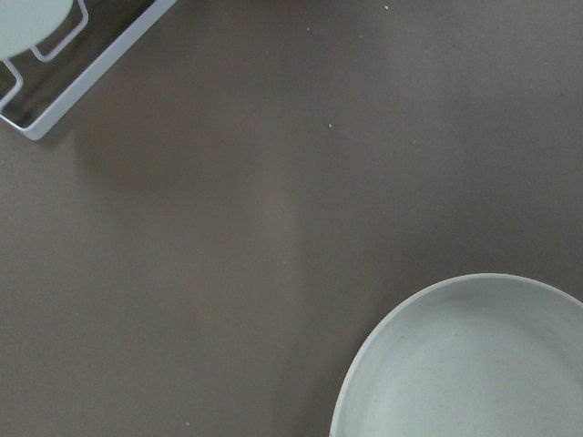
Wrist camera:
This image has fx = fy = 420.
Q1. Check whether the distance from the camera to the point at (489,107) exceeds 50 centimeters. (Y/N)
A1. N

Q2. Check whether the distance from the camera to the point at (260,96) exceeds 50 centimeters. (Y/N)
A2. N

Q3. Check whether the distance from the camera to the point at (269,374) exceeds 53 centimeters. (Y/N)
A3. N

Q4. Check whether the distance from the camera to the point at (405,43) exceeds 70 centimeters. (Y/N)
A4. N

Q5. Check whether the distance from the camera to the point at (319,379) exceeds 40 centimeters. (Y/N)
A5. N

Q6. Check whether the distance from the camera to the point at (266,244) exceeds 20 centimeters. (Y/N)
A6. Y

